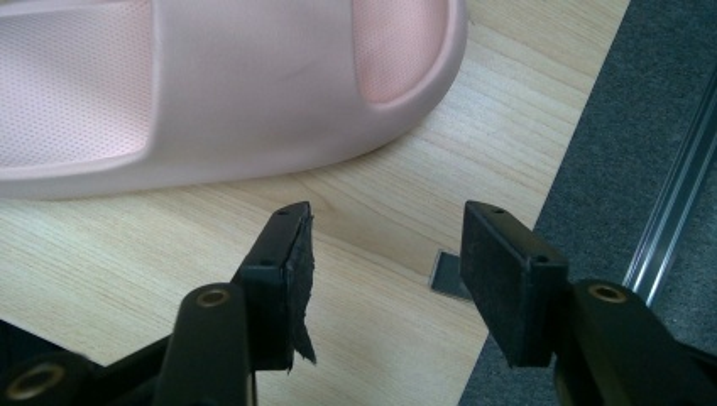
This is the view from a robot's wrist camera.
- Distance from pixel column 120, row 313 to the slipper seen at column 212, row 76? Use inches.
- 5.1 inches
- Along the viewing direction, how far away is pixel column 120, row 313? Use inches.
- 7.1 inches
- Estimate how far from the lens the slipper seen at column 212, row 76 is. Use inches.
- 5.0 inches
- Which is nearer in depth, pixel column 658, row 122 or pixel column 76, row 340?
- Pixel column 76, row 340
